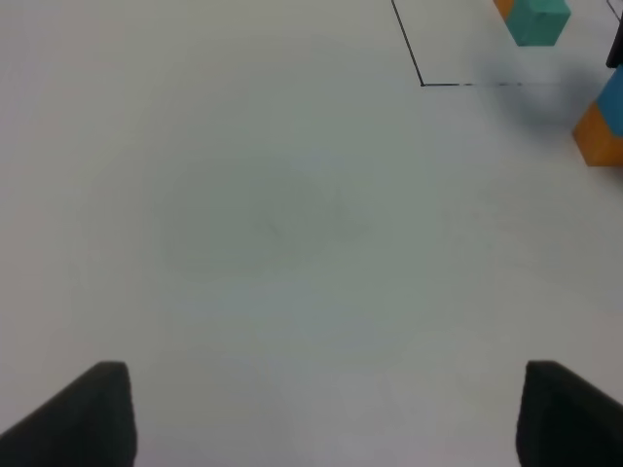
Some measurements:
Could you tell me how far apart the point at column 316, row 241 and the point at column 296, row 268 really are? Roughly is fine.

About 27 mm.

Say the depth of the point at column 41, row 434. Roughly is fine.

About 90 mm.

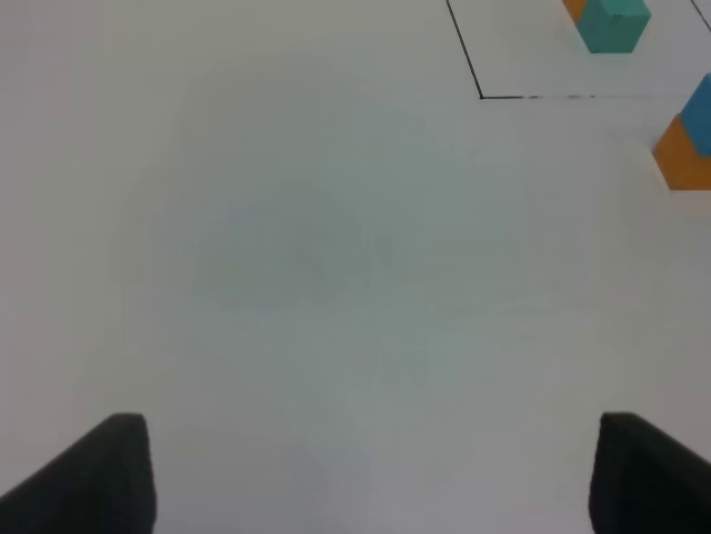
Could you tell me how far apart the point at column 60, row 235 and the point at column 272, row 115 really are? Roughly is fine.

About 168 mm.

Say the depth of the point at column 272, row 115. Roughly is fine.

About 490 mm.

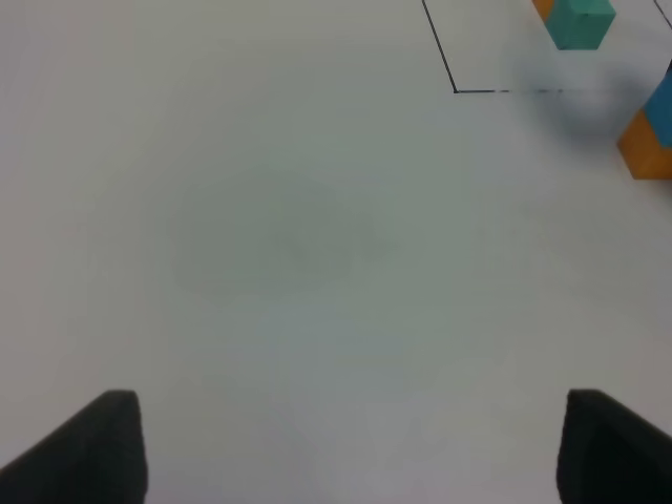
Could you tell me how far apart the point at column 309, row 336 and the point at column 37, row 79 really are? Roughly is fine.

About 290 mm.

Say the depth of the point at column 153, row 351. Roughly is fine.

About 371 mm.

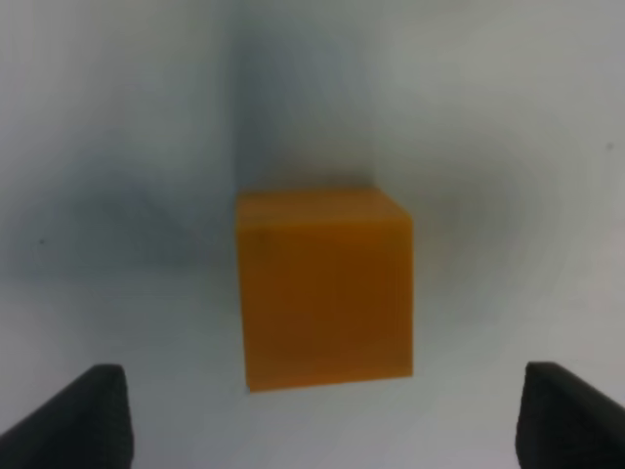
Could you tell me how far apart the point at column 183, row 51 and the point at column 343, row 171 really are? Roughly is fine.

About 55 mm.

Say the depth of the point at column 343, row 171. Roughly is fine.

About 172 mm.

